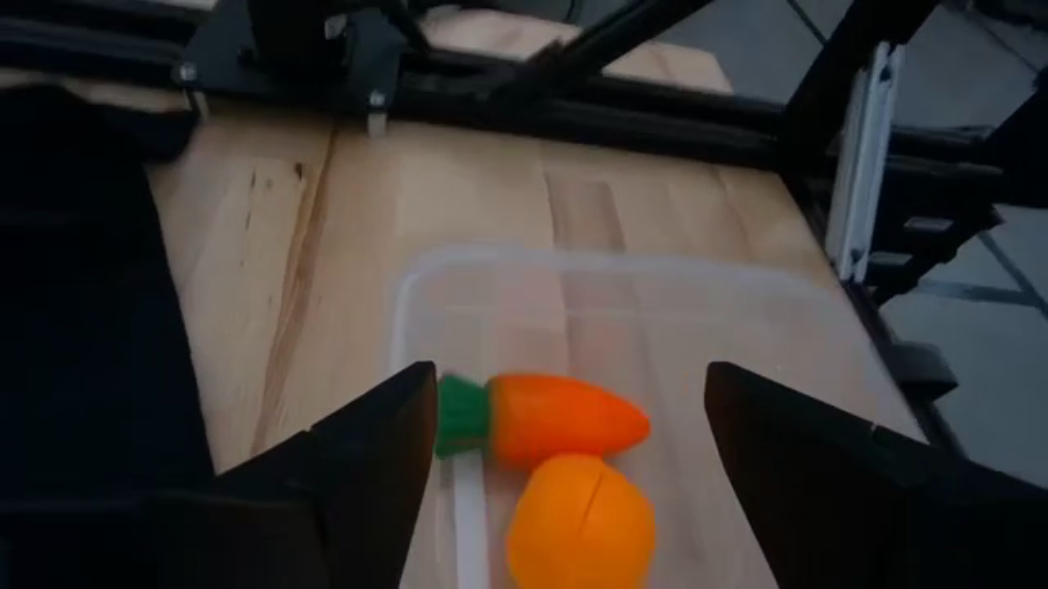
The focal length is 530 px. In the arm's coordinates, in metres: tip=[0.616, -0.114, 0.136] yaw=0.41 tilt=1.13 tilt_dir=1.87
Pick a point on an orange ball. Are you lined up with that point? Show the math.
Orange ball: pixel (580, 542)
Where the gripper would land if it went straight down: (483, 573)
Offset right in the picture: about 0.025 m
Offset up in the picture: about -0.001 m
Picture right, in the arm's axes = (cos(yaw), sin(yaw)) = (cos(0.41), sin(0.41)) = (0.917, 0.399)
Picture up, in the arm's axes = (-sin(yaw), cos(yaw)) = (-0.399, 0.917)
Move = offset right * picture right + offset up * picture up = 0.025 * (0.917, 0.399) + (-0.001) * (-0.399, 0.917) = (0.023, 0.009) m
Target = tip + move = (0.616, -0.114) + (0.023, 0.009) = (0.639, -0.105) m
Distance to move = sqrt(0.023^2 + 0.009^2) = 0.025 m
Lined up (within 0.02 m)? 0.025 >= 0.02, so no
